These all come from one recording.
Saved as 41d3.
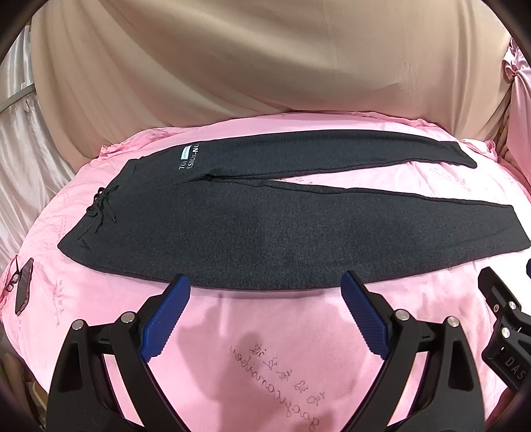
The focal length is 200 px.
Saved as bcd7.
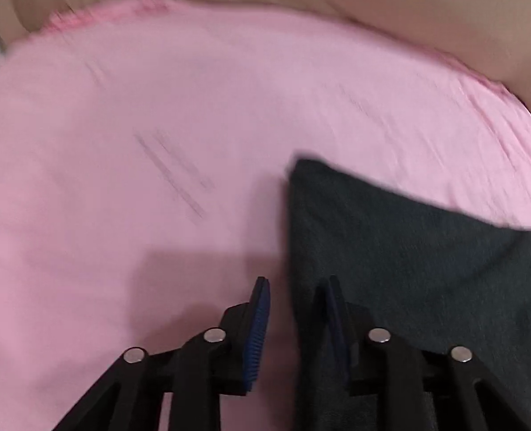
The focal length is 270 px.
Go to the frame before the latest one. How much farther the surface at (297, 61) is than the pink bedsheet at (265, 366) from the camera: nineteen centimetres.
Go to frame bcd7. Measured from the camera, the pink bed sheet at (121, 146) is twenty-one centimetres away.
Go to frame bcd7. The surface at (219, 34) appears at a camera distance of thirty-seven centimetres.
